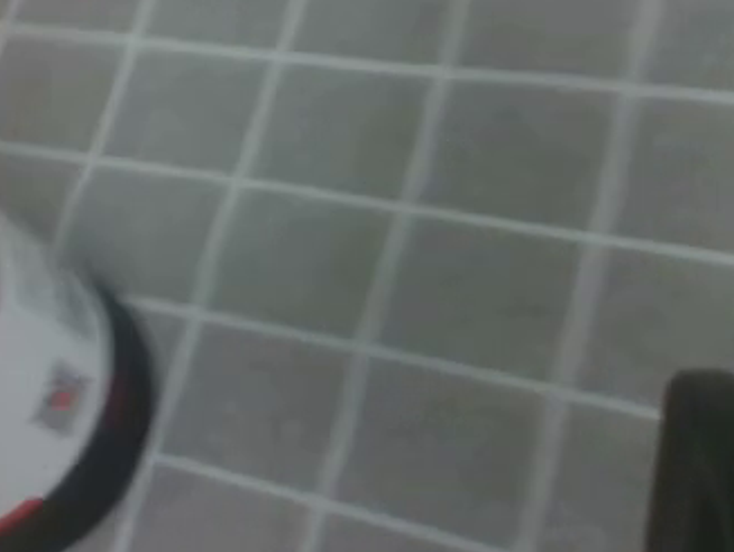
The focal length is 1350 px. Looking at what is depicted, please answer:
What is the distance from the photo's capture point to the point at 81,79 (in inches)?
15.48

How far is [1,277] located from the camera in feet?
0.92

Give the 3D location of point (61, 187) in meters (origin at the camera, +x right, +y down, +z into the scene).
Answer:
(-0.087, -0.025, 0.380)

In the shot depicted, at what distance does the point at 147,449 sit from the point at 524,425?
95 mm

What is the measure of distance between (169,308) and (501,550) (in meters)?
0.11

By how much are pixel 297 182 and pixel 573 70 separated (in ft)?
0.25

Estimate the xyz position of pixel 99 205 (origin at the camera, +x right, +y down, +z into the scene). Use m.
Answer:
(-0.074, -0.020, 0.373)

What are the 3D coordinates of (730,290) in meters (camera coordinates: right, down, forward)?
(0.080, 0.003, 0.312)

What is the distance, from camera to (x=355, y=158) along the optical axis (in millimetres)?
354

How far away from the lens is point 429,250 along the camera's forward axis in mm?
338

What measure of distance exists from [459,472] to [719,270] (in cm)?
7.4

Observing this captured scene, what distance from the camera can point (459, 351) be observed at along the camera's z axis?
0.33 m

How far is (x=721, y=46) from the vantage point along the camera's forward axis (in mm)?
335

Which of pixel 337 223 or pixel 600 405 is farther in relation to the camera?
pixel 337 223

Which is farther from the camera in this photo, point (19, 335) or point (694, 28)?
point (694, 28)

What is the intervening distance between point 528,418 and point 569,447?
1.1cm

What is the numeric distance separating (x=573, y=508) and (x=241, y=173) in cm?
12.5

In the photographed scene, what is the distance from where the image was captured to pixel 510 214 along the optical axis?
1.101ft

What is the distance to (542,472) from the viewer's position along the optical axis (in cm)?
30.9

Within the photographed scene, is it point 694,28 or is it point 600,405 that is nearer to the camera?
point 600,405

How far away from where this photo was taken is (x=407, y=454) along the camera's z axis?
31.9cm

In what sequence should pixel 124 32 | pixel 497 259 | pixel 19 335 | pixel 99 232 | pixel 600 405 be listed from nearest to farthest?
pixel 19 335, pixel 600 405, pixel 497 259, pixel 99 232, pixel 124 32

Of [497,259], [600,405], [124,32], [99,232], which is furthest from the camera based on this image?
[124,32]
